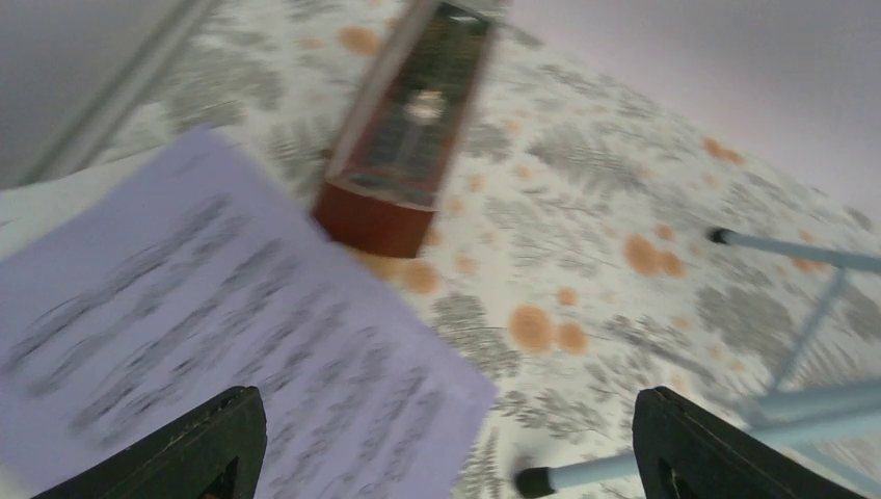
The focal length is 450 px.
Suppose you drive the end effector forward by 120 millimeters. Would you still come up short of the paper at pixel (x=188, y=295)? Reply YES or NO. YES
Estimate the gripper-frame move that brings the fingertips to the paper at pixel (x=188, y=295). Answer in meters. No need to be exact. You'd move 0.17 meters left, 0.08 meters down and 0.18 meters forward.
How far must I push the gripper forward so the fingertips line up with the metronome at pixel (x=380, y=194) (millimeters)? 216 millimeters along the approach axis.
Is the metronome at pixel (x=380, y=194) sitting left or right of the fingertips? Hmm, left.
